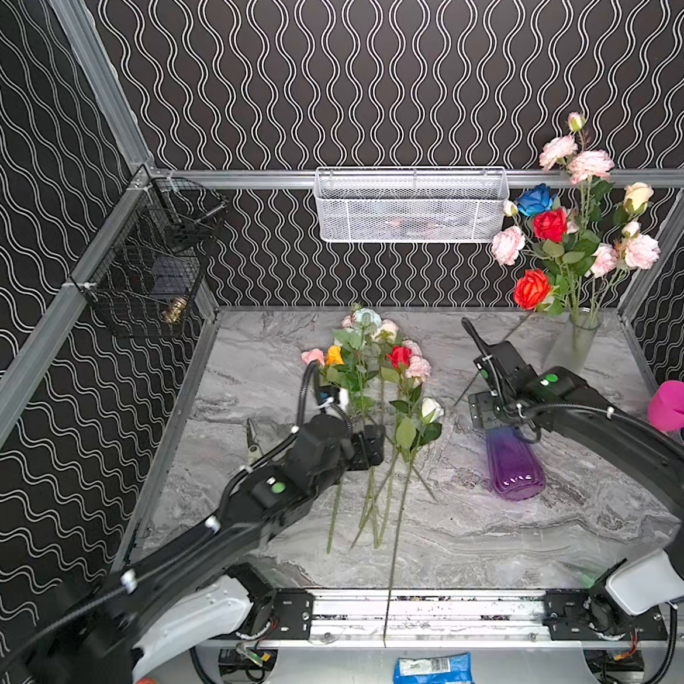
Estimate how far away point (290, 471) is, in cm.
61.4
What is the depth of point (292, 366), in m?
1.106
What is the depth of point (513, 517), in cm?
87.0
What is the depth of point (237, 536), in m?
0.514
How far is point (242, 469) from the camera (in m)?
0.613
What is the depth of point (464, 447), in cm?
96.4
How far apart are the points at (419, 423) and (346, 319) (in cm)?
34.3
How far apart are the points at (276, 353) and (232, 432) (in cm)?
23.5
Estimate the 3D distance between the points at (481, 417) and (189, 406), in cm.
69.9
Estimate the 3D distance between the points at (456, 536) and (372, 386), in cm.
39.3
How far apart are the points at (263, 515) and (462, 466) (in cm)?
49.8
